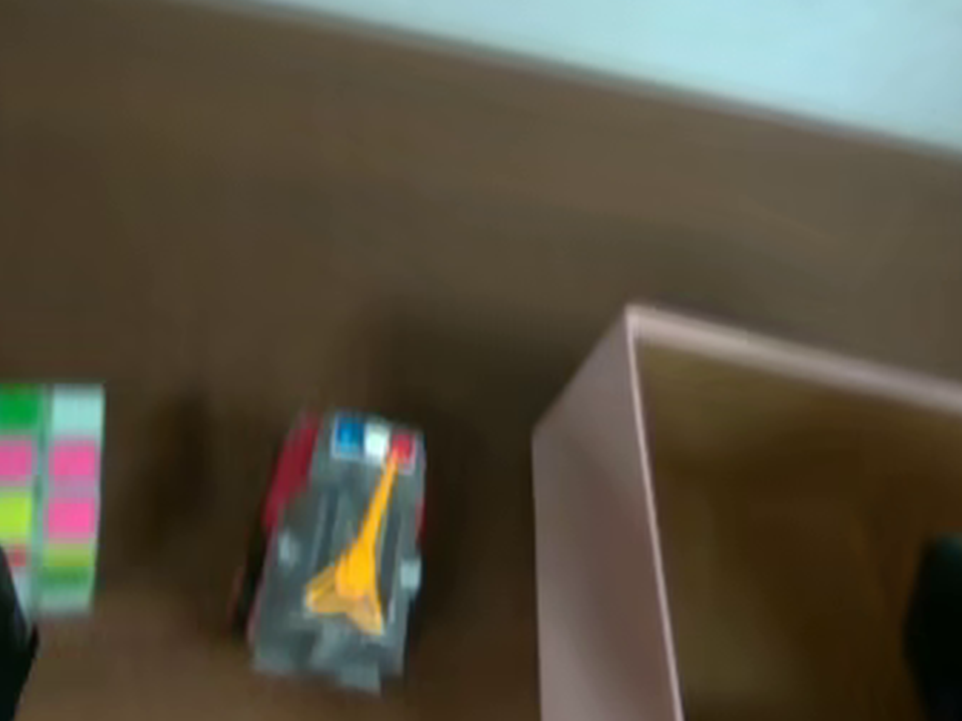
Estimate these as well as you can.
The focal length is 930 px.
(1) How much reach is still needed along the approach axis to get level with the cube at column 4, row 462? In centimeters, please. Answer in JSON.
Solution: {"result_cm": 16.1}
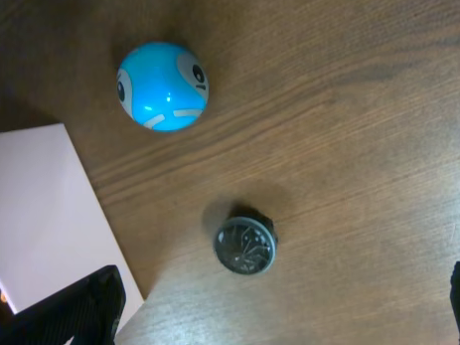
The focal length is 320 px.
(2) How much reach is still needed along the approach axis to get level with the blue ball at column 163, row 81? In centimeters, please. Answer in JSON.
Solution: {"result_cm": 13.4}
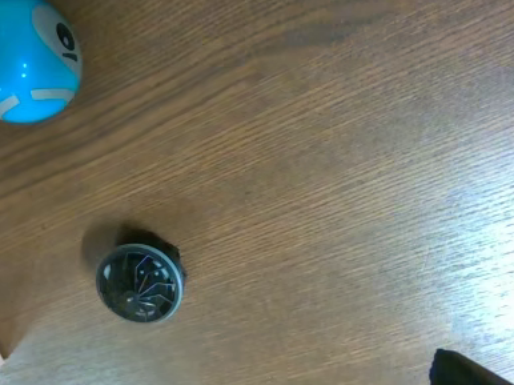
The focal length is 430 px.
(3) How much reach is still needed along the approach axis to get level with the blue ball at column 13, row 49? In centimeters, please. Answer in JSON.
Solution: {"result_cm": 12.8}
